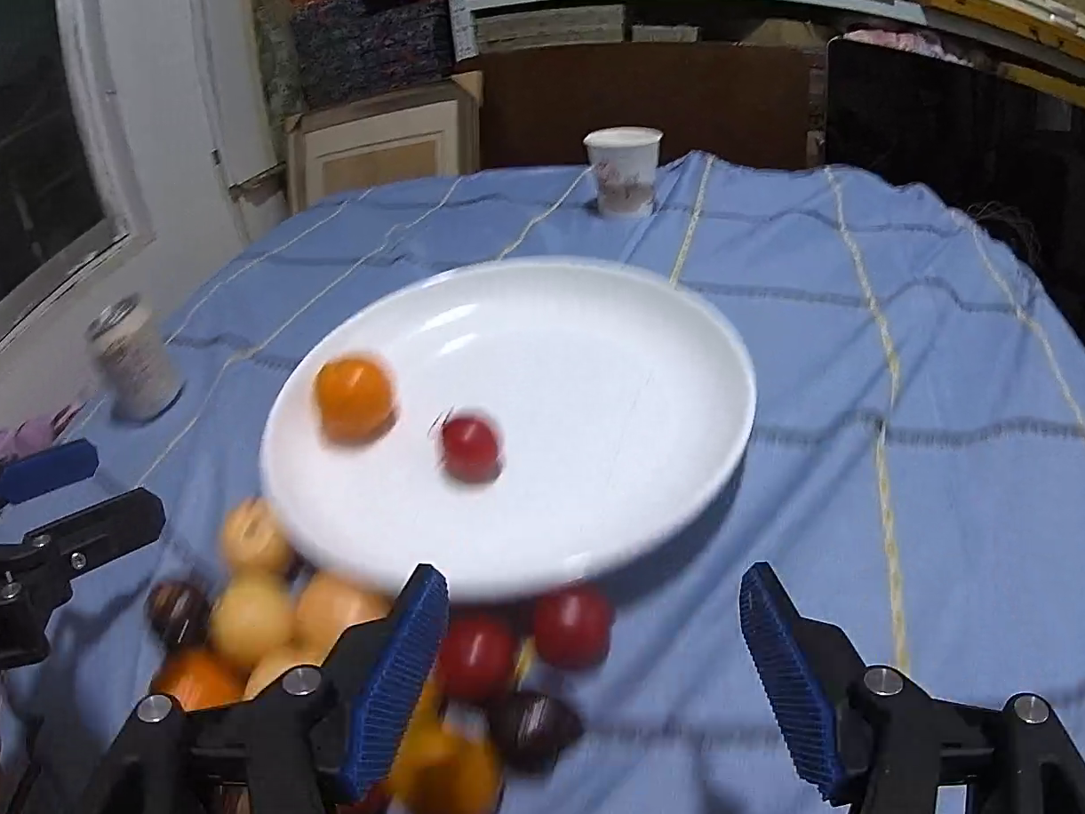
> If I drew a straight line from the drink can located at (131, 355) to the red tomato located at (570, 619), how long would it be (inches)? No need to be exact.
Approx. 15 inches.
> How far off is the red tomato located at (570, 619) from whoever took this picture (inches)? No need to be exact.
Approx. 7 inches.
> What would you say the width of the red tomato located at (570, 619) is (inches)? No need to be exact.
Approx. 1 inch.
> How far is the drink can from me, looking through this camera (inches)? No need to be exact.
Approx. 12 inches.
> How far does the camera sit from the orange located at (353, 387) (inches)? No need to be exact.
Approx. 10 inches.
